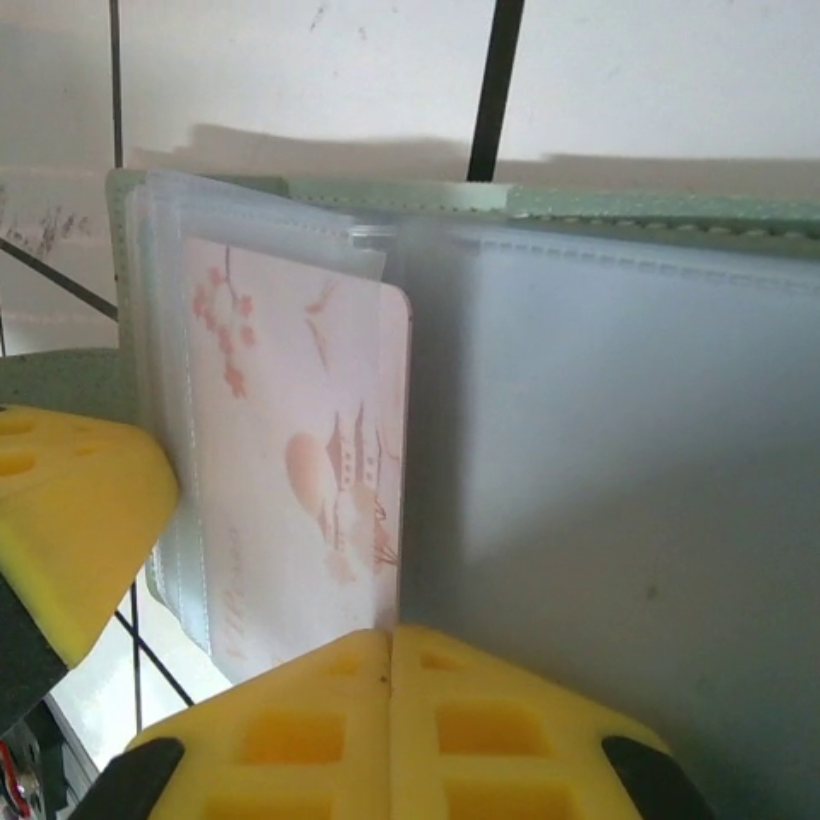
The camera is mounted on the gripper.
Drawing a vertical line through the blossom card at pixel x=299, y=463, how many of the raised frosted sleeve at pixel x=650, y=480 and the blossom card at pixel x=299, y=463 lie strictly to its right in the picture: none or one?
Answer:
One
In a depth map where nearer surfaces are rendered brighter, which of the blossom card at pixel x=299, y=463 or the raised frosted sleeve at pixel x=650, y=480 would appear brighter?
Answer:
The raised frosted sleeve
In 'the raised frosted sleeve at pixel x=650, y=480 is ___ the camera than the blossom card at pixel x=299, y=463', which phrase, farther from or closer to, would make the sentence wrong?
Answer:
Farther from
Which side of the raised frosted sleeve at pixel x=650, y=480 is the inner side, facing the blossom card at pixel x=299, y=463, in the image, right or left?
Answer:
Left
